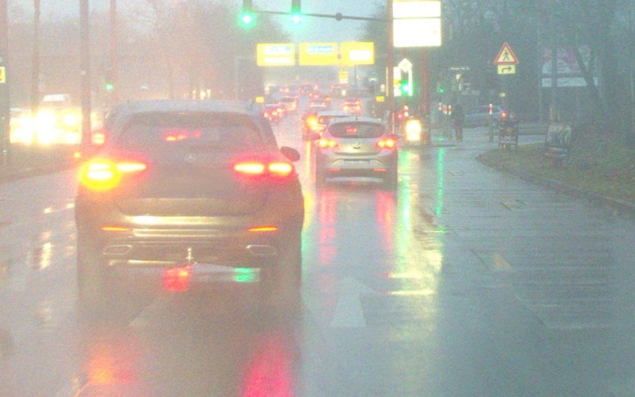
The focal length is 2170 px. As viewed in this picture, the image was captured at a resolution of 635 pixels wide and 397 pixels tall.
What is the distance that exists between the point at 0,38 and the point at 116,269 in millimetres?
38763

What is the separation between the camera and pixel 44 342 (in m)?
16.9

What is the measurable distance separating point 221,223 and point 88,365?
1.49 m

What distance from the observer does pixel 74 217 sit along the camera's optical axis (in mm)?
17031

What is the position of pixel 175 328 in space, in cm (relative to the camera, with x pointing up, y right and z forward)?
(-101, -111, 1701)

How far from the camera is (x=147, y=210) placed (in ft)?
56.2

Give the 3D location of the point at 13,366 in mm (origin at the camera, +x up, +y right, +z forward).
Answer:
(-1277, -2326, 16728)

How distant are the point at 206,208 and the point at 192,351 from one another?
3.62 feet

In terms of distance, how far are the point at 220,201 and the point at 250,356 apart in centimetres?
122

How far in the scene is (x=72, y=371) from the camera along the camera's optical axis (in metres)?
16.8

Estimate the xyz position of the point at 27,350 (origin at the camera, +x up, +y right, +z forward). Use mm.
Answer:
(-1145, -2207, 16625)

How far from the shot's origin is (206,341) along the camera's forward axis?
667 inches

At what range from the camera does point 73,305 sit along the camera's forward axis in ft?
55.4

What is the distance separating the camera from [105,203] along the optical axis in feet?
55.7

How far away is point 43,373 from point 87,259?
3.02 ft

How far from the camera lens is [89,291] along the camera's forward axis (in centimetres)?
1698

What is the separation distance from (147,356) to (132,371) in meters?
0.17

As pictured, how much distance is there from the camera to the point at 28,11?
5493cm
